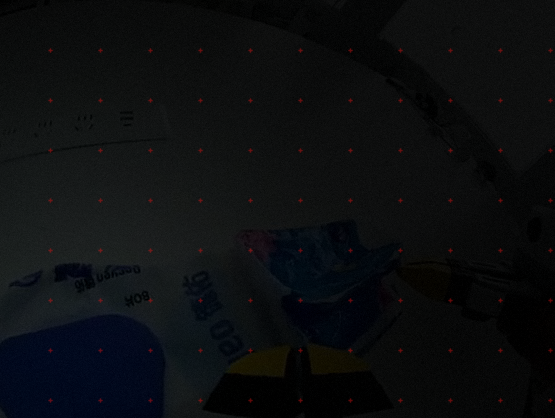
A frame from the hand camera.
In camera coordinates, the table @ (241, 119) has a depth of 28.3 centimeters.
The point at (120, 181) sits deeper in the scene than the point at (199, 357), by 5.7 centimeters.
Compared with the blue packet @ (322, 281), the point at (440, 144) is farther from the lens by 63.2 centimeters.
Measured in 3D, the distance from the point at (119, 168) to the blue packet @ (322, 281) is 16.8 centimeters.
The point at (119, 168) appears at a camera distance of 17.5 centimeters.
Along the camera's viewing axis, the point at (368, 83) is 77.8 centimeters out.
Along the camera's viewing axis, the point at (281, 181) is 24.9 centimeters out.
